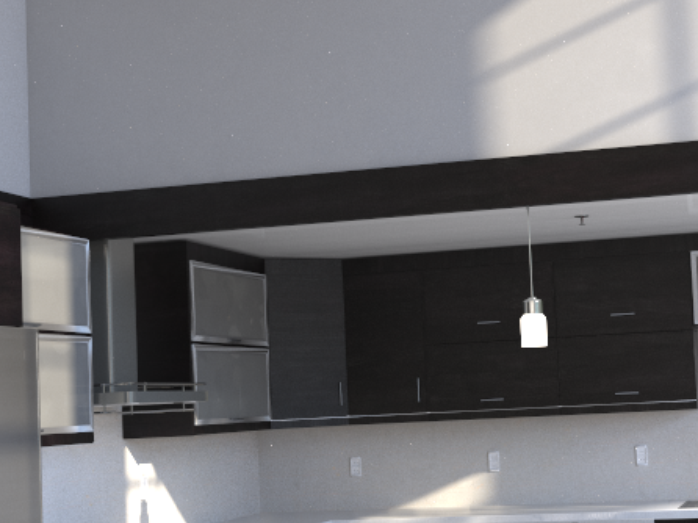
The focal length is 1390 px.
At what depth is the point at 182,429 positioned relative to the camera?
6527 mm

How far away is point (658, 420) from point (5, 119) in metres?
3.67

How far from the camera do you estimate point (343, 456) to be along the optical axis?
7919 mm

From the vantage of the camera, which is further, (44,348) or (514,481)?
(514,481)

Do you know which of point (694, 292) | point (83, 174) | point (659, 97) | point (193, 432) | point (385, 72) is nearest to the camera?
point (659, 97)

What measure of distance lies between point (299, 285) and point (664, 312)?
1.95 meters

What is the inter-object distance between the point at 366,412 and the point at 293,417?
404mm

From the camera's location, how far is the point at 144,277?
6660 mm

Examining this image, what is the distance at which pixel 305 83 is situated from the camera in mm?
5664

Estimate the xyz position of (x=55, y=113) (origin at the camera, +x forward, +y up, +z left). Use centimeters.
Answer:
(602, 62, 122)

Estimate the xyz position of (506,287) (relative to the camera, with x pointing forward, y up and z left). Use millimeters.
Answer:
(7349, -137, -836)

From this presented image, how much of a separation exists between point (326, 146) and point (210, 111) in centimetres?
53

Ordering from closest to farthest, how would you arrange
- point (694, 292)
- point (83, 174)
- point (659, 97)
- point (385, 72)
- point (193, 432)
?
1. point (659, 97)
2. point (385, 72)
3. point (83, 174)
4. point (193, 432)
5. point (694, 292)

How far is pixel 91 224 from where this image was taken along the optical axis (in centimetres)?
589

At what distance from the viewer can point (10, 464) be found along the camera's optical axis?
4.51 meters

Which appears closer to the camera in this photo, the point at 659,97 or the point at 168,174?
the point at 659,97

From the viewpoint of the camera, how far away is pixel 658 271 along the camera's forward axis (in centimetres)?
709

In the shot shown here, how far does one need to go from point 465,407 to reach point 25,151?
8.78 feet

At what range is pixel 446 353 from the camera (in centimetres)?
743

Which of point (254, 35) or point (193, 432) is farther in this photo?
point (193, 432)

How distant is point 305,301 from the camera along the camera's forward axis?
755 centimetres

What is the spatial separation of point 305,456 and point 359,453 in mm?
321

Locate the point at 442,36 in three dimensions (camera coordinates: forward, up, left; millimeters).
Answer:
(5487, 883, -368)
